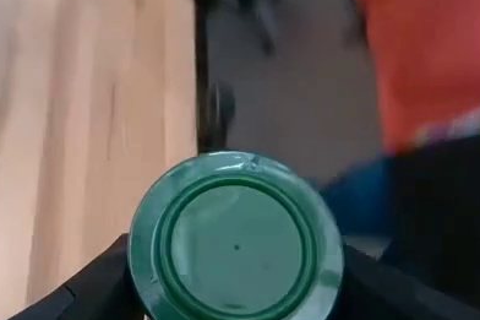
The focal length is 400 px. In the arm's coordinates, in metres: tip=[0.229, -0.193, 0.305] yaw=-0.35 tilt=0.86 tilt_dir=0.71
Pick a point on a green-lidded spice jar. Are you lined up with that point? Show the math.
Green-lidded spice jar: pixel (235, 255)
Going straight down, the gripper lands at: (220, 255)
Offset right in the picture ≈ -0.015 m, ignoring height (the point only appears right of the landing spot because of the viewpoint)
Offset up in the picture ≈ -0.006 m
Picture right, in the arm's axes = (cos(yaw), sin(yaw)) = (cos(-0.35), sin(-0.35)) = (0.939, -0.343)
Picture up, in the arm's axes = (-sin(yaw), cos(yaw)) = (0.343, 0.939)
Move = offset right × picture right + offset up × picture up = -0.015 × (0.939, -0.343) + (-0.006) × (0.343, 0.939) = (-0.016, 0.000) m
Goal = tip + move = (0.229, -0.193) + (-0.016, 0.000) = (0.213, -0.193) m
Distance to move = √((-0.016)² + 0.000²) = 0.016 m
Lined up (within 0.02 m)? 0.016 < 0.02, so yes
